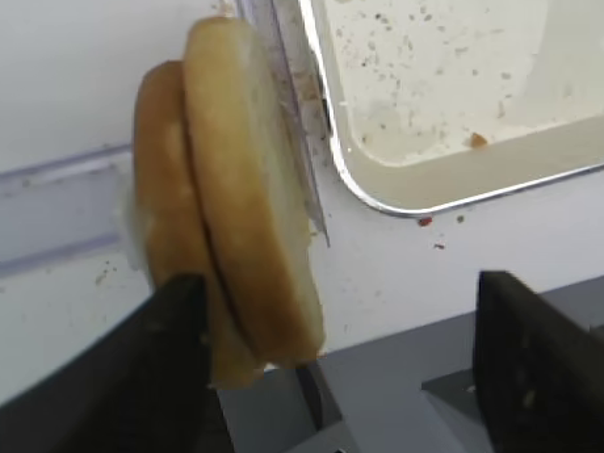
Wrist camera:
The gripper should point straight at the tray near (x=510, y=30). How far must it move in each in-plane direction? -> Right 6.1 centimetres; up 3.3 centimetres
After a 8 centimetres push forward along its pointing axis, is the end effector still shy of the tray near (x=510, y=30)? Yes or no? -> Yes
